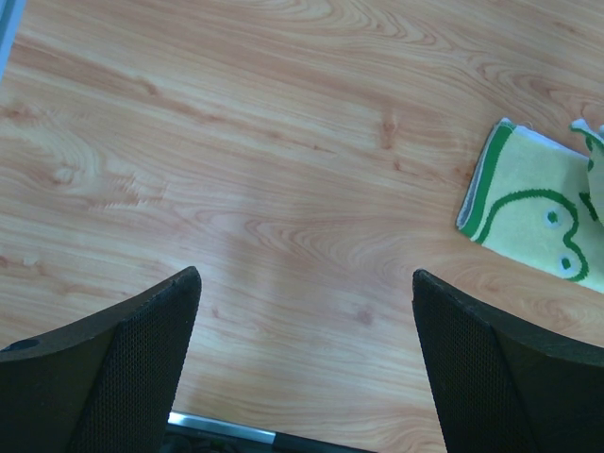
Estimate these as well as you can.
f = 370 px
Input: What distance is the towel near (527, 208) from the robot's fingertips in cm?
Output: I estimate 28.9 centimetres.
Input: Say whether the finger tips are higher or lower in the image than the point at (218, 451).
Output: In the image, the finger tips appear higher than the point at (218, 451).
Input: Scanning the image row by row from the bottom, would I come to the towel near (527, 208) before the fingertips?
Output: No.
